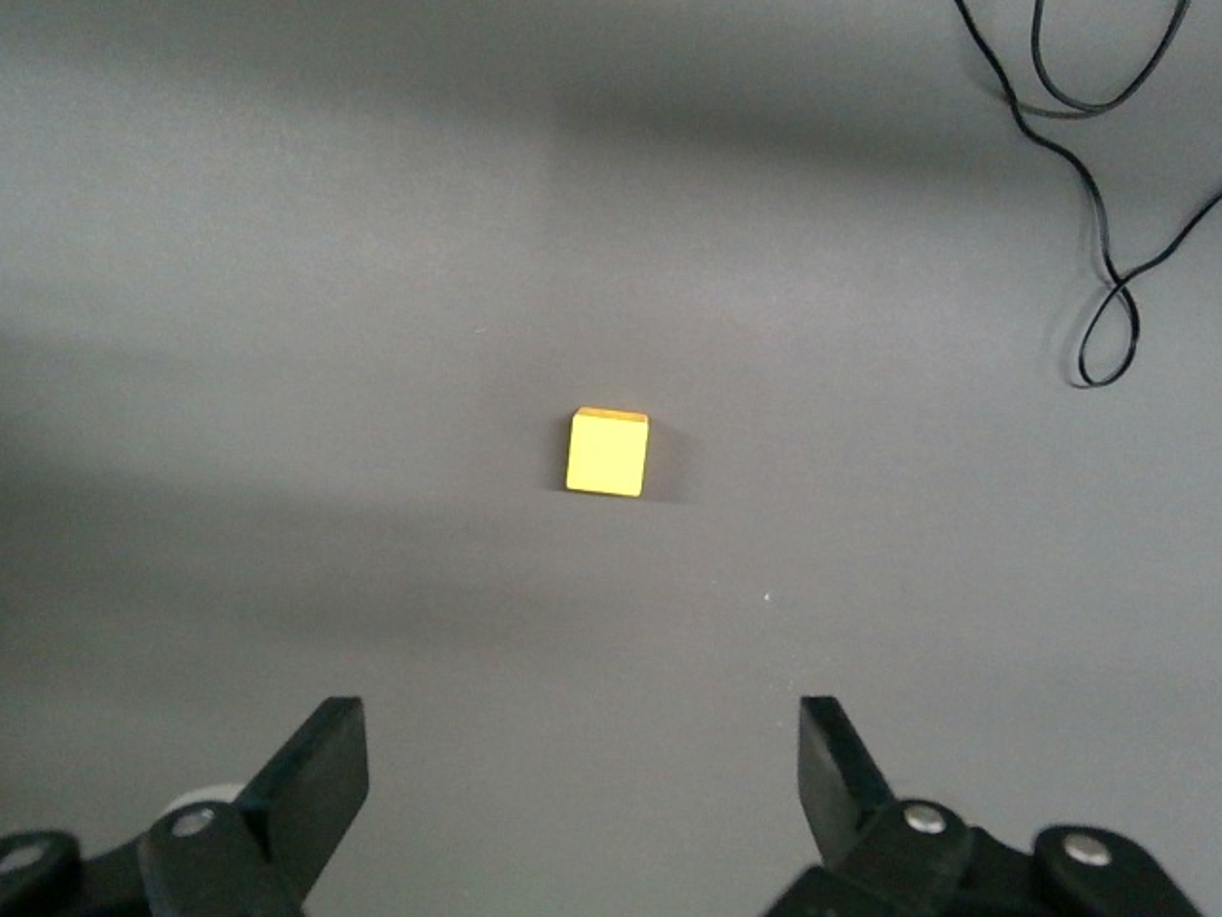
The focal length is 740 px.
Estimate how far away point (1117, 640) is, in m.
0.555
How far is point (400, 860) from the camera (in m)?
0.593
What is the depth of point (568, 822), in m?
0.586
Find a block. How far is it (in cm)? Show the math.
Pixel: (608, 440)
Edges: (603, 491), (612, 410)
Apparent span = sqrt((612 - 603)^2 + (491 - 410)^2) = 81 px
Real span ≈ 5.5 cm
Distance from the camera = focal length * real span / apparent span = 740 * 5.5 / 81 = 50.2 cm
